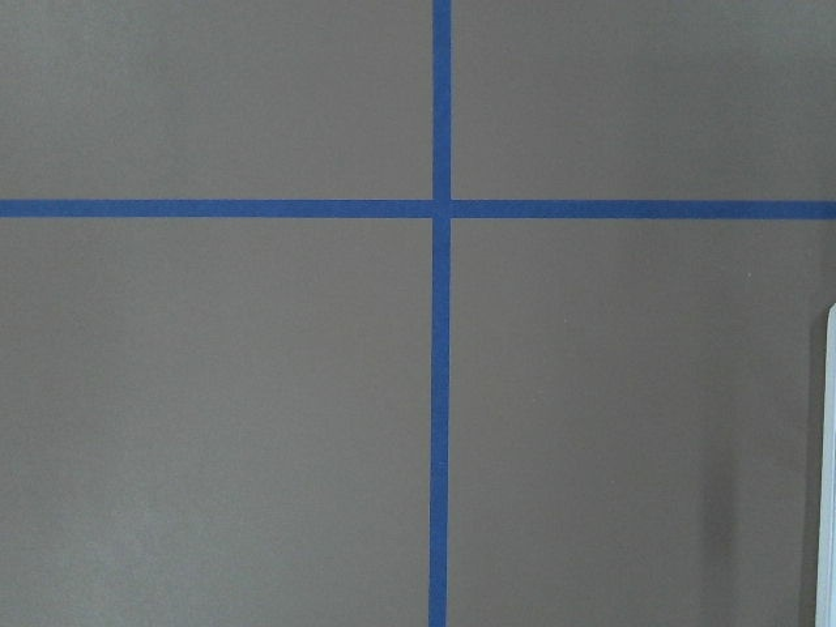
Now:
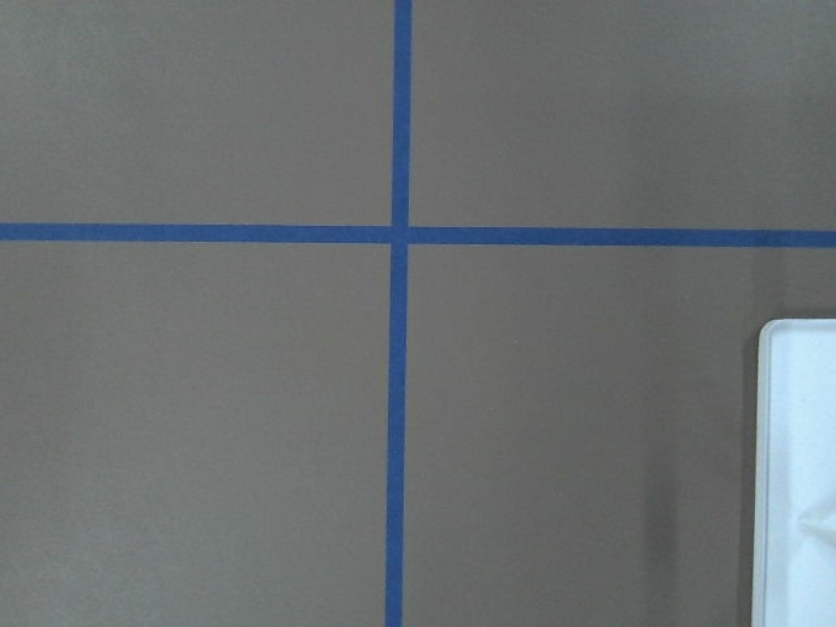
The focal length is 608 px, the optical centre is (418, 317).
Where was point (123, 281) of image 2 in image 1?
[155, 259]
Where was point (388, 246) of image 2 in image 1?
[430, 220]
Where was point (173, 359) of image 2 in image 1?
[207, 340]
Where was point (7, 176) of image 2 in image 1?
[35, 152]
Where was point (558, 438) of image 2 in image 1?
[609, 423]
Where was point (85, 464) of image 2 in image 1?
[119, 447]
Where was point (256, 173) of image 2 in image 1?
[291, 144]
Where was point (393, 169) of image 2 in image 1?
[435, 139]
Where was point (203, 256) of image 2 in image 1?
[236, 233]
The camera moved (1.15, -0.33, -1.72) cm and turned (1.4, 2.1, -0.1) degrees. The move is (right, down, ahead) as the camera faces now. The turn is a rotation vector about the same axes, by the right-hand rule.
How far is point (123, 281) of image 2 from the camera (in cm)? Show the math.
Same point in image 1: (155, 259)
Lens distortion: small
Corrected for the turn = (155, 259) rotated by (-1.4, -2.1, 0.1) degrees = (129, 273)
Shift in y = 273 - 281 = -8 px, too small to triangulate
Depth by eye ≈ 35.3 cm
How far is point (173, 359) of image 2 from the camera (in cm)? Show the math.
Same point in image 1: (207, 340)
Lens distortion: small
Corrected for the turn = (207, 340) rotated by (-1.4, -2.1, 0.1) degrees = (181, 355)
Shift in x = 181 - 173 = 8 px, too small to triangulate
Depth by eye ≈ 35.4 cm
